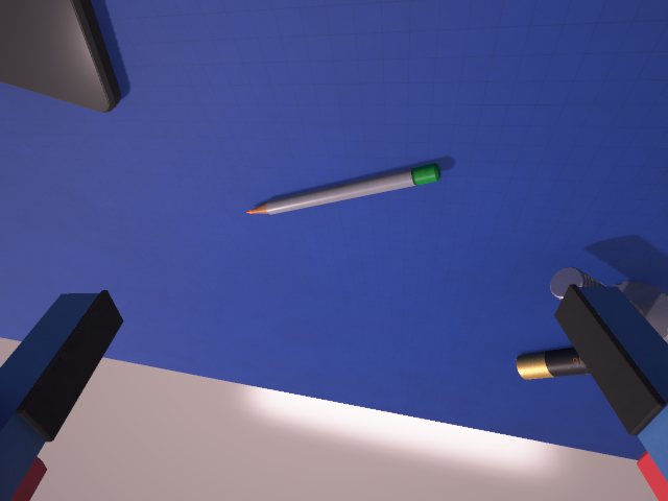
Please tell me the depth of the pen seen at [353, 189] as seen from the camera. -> roughly 16.7 cm
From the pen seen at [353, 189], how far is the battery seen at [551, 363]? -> roughly 20.3 cm
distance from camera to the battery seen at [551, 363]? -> roughly 26.1 cm
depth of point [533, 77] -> roughly 11.7 cm
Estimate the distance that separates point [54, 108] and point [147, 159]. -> roughly 4.3 cm
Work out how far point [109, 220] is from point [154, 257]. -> roughly 4.4 cm
